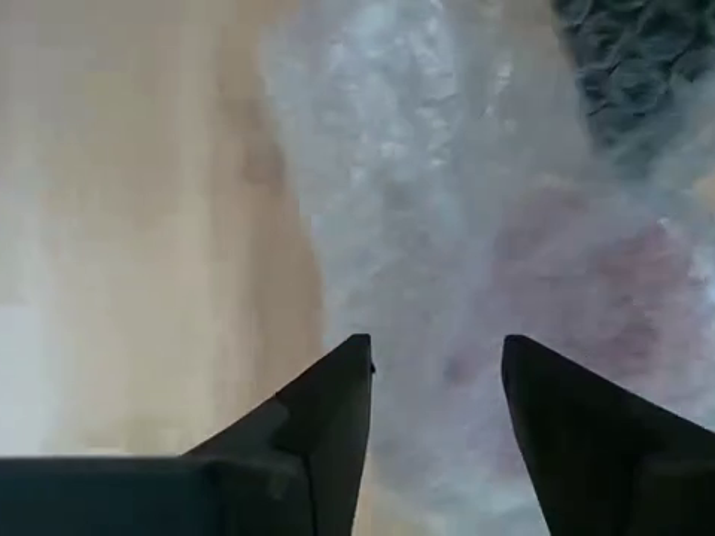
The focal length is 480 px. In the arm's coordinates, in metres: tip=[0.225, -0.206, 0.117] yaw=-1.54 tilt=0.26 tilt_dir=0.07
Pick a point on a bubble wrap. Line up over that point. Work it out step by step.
Bubble wrap: pixel (502, 127)
Where the gripper would land: (423, 288)
Gap right in the image: about 0.037 m
Gap up in the image: about 0.077 m
Image right, in the arm's axes = (cos(yaw), sin(yaw)) = (cos(-1.54), sin(-1.54)) = (0.031, -1.000)
Image up, in the arm's axes = (-sin(yaw), cos(yaw)) = (1.000, 0.031)
Move = gap right * image right + gap up * image up = 0.037 * (0.031, -1.000) + 0.077 * (1.000, 0.031) = (0.078, -0.035) m
Target = tip + move = (0.225, -0.206) + (0.078, -0.035) = (0.303, -0.241) m
Length of the move = sqrt(0.078^2 + (-0.035)^2) = 0.085 m
Already lined up (within 0.02 m)? 0.085 >= 0.02, so no
